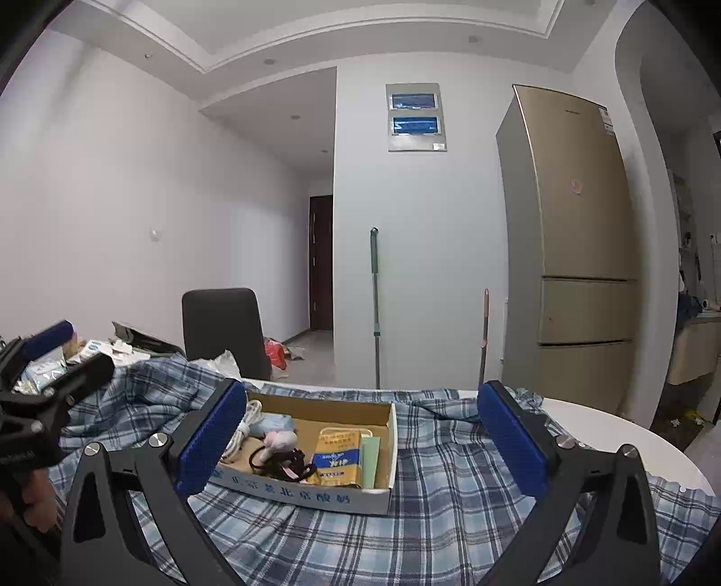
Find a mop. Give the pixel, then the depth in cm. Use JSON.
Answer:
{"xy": [376, 306], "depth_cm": 146.1}

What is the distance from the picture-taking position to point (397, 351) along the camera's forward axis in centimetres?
146.7

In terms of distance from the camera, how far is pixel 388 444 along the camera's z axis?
339mm

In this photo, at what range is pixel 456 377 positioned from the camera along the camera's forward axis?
1.404 m

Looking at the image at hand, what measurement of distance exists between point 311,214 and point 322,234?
0.403 meters

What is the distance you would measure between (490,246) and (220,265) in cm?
220.4

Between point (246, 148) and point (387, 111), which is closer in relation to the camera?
point (387, 111)

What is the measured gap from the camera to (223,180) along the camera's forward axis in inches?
88.05

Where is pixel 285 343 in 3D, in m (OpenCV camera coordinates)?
(-0.998, 0.577, 3.649)

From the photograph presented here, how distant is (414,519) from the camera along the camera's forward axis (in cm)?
20.4

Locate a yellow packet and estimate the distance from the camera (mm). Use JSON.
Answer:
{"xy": [336, 455], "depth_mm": 269}

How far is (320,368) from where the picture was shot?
9.233ft

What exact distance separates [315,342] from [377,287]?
2.524m

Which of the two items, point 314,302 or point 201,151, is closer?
point 201,151

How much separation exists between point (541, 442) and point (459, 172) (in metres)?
1.529

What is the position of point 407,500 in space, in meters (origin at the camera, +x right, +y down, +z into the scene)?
(0.050, 0.208, 0.232)

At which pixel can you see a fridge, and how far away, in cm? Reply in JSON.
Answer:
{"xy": [572, 252], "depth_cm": 78.9}

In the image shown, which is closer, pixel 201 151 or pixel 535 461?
pixel 535 461

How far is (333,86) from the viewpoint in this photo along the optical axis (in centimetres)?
167.2

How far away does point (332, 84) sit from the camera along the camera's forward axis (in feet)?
5.377
